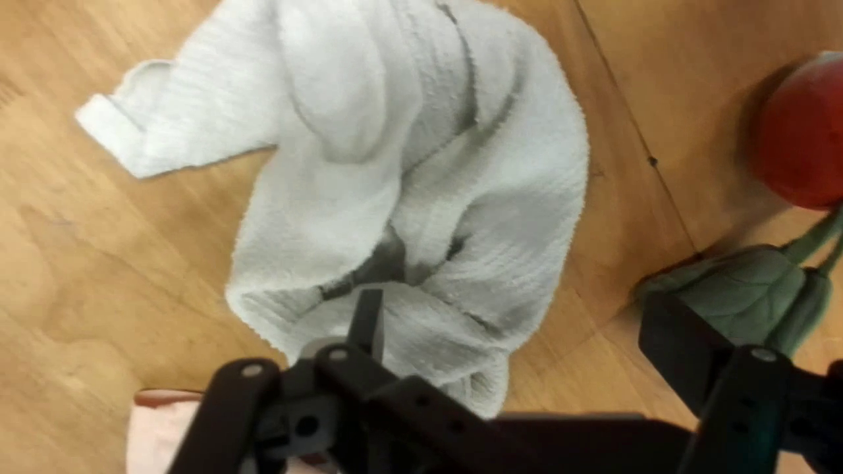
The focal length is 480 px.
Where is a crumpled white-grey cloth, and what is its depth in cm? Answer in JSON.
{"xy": [422, 198], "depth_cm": 20.0}
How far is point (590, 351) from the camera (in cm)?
29.2
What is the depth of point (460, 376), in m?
0.20
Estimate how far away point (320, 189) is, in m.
0.18
